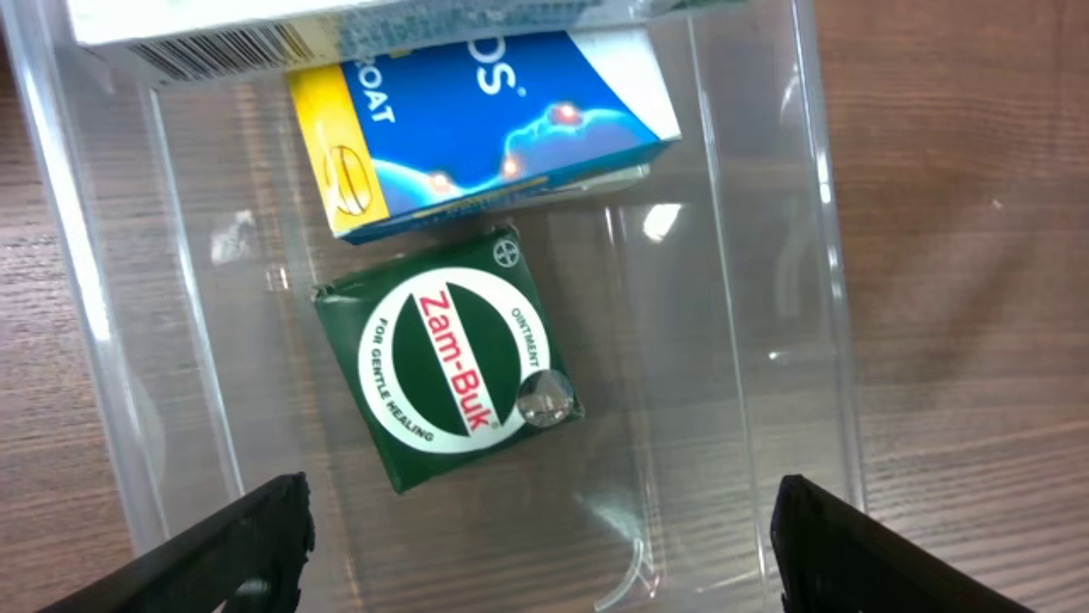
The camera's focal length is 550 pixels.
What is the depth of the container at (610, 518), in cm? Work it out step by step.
True size ~ 27.4 cm
Edges: (79, 305), (844, 305)
Size in pixels = 844 - 79 = 765 px
Distance from the camera = focal length * true size / size in pixels = 550 * 27.4 / 765 = 19.7 cm
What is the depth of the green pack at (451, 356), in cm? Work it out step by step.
True size ~ 6.3 cm
Edges: (410, 257), (491, 452)
Size in pixels = sqrt((491 - 410)**2 + (452 - 257)**2) = 211 px
Distance from the camera = focal length * true size / size in pixels = 550 * 6.3 / 211 = 16.4 cm
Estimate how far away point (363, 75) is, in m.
0.114
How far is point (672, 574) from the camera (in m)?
0.217
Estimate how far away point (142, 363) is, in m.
0.170
